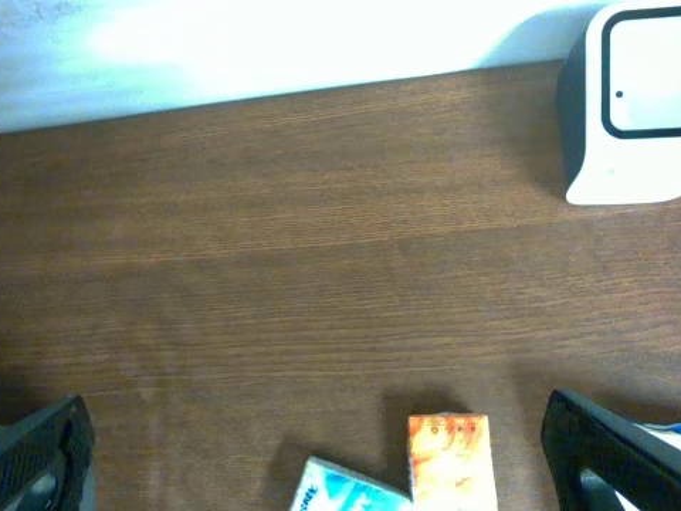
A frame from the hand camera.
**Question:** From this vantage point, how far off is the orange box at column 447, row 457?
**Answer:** It's about 30.5 centimetres away.

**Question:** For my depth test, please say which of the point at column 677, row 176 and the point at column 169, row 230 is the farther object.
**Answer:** The point at column 169, row 230, by depth.

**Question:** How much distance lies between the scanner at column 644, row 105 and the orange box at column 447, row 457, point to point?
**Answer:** 27.3 centimetres

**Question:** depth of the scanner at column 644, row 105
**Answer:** Approximately 32.0 centimetres.

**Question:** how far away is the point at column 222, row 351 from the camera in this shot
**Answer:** 36.5 centimetres or so.

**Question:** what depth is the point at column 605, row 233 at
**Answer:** Approximately 37.0 centimetres.

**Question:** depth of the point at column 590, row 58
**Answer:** Estimated at 32.1 centimetres.

